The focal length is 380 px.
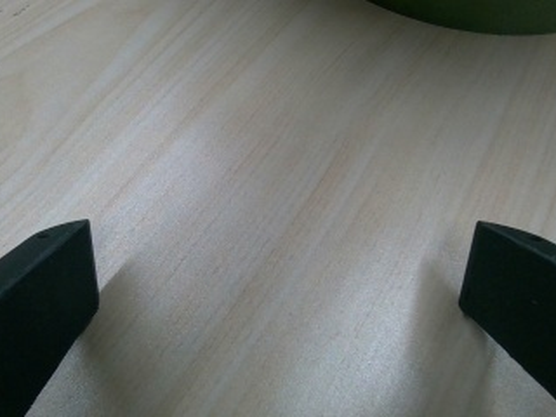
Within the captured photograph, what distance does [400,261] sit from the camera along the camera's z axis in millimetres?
106

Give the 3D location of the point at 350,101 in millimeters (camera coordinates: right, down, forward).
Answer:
(24, -36, 130)

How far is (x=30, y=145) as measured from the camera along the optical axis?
0.368ft

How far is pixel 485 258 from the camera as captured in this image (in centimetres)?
8.4

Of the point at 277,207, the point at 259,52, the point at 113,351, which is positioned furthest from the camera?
the point at 259,52

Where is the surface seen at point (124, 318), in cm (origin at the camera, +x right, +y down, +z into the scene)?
(-3.9, 2.8, 9.2)

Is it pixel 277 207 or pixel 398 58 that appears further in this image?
pixel 398 58

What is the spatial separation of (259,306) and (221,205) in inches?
1.21

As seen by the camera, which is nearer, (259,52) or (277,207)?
(277,207)

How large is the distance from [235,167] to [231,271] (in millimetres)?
33

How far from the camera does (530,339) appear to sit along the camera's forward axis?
74 millimetres

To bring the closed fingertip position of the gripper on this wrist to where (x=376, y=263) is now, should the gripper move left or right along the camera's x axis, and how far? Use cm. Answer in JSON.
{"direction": "right", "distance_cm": 2.6}

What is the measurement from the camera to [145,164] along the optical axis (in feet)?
0.37

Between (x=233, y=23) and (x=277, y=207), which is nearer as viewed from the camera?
(x=277, y=207)

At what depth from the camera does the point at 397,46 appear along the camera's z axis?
14.4cm

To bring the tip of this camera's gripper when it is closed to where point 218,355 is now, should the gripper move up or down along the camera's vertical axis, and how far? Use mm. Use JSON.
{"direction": "down", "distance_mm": 29}

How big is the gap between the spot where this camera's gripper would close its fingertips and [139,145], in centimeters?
5.1

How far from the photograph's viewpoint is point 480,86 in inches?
5.44

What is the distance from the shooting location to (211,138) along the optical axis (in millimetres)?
119

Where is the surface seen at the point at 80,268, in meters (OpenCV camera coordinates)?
(-0.040, 0.012, 0.073)

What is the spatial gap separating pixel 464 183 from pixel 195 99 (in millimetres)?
89

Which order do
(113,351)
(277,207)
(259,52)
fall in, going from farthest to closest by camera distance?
(259,52) → (277,207) → (113,351)

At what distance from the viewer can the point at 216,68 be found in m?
0.13

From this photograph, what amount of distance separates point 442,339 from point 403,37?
110 millimetres

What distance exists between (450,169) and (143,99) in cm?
10.2

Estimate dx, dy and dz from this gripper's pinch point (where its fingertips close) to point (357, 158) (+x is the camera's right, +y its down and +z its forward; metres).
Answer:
(0.024, -0.022, 0.007)

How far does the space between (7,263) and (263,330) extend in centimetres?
5.8
